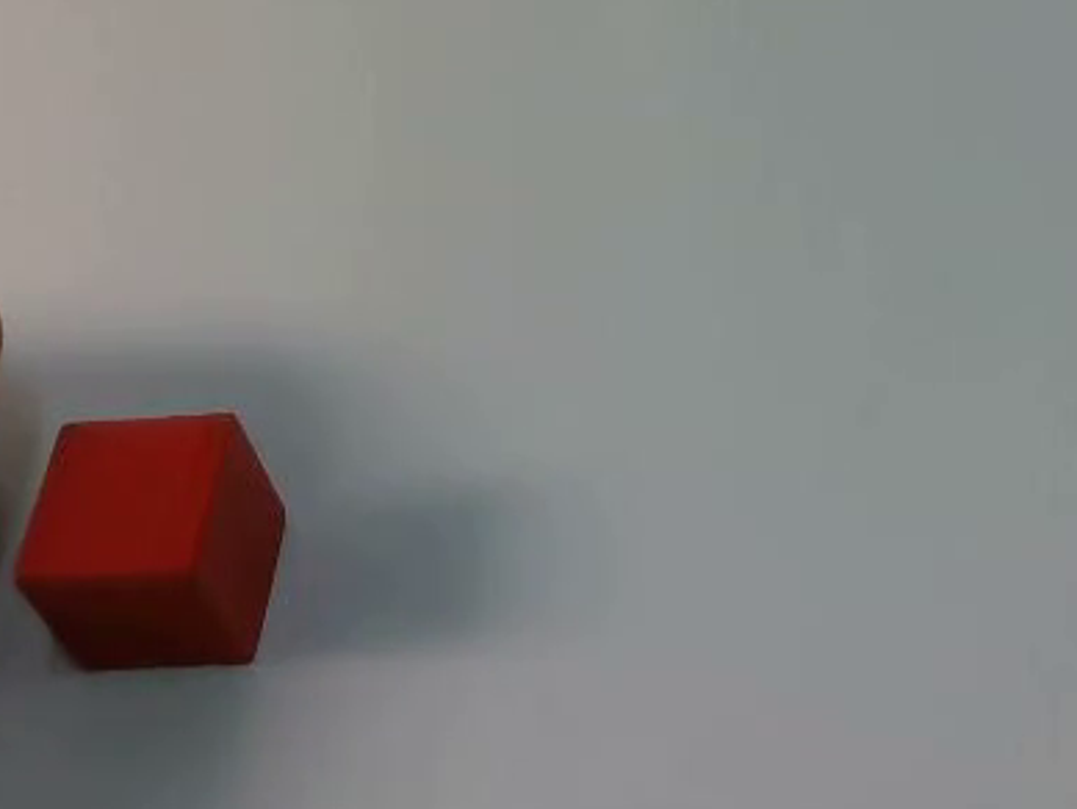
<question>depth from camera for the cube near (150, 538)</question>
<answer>17.1 in</answer>
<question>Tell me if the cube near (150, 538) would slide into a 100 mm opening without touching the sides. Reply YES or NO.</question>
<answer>YES</answer>
